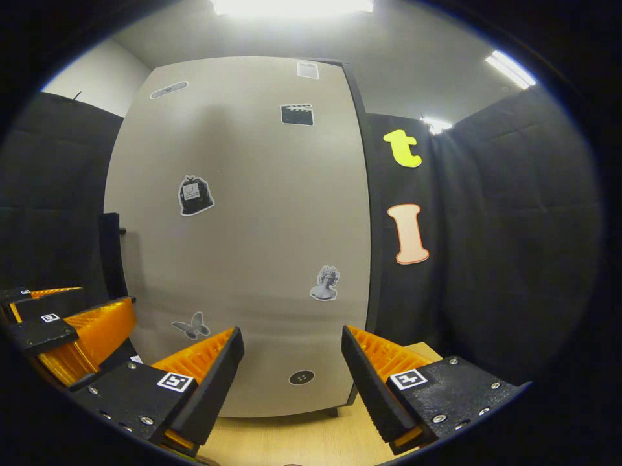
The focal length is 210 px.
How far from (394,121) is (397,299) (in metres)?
1.129

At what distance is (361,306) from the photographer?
274 mm

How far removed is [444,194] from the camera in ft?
2.928

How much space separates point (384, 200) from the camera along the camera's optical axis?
2.951 feet

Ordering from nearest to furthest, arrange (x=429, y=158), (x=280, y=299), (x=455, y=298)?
(x=280, y=299)
(x=455, y=298)
(x=429, y=158)

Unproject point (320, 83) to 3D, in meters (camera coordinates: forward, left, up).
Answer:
(0.288, -0.027, 0.314)

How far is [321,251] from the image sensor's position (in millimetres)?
270

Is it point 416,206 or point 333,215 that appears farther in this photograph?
point 416,206

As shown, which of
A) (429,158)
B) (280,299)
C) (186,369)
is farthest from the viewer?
(429,158)

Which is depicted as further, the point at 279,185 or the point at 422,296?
the point at 422,296

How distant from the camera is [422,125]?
101.9 centimetres

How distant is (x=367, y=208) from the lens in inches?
11.09

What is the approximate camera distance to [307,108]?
0.282 m

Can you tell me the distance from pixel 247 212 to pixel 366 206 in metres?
0.162

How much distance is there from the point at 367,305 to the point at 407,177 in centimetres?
88.6

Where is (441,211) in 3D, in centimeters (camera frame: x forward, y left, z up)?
(88.5, -65.8, 12.2)

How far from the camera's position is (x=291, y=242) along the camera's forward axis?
0.265 m

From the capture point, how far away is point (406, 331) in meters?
0.770

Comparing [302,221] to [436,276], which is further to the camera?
[436,276]

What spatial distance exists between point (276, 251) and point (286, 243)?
0.057 ft

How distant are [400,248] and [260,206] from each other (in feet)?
2.472

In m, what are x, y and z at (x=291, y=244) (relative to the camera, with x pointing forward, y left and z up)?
(0.264, 0.024, -0.017)

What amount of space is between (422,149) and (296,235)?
43.95 inches
